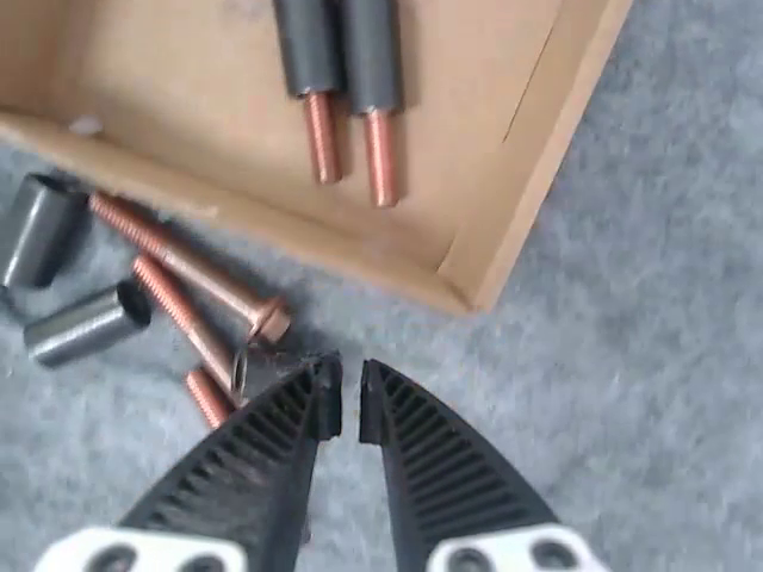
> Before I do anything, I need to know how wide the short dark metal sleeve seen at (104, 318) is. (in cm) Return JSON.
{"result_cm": 1.7}
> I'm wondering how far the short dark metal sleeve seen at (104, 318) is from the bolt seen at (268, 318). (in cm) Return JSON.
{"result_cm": 5.2}
